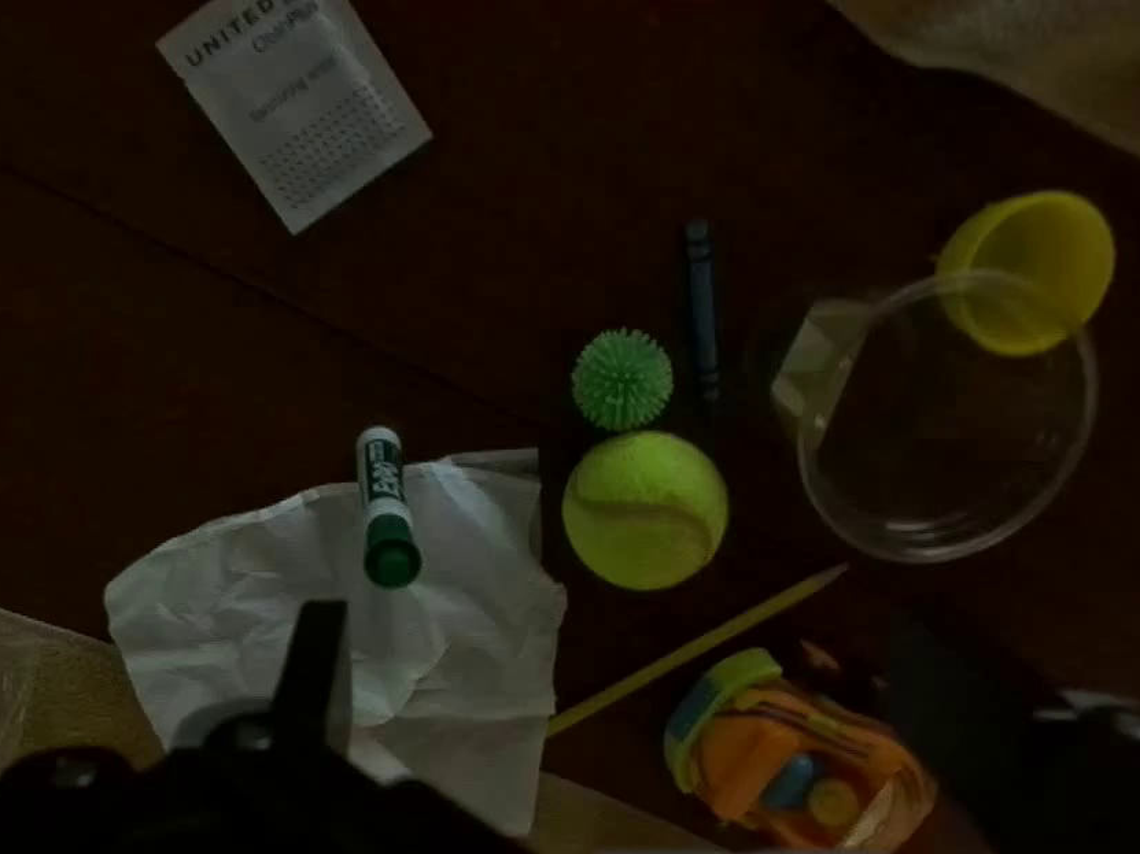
> If the camera pans left, will the orange toy truck drift toward the middle of the frame?
no
> Should a rope on the orange toy truck be pulled rightwards to centre it in the frame?
no
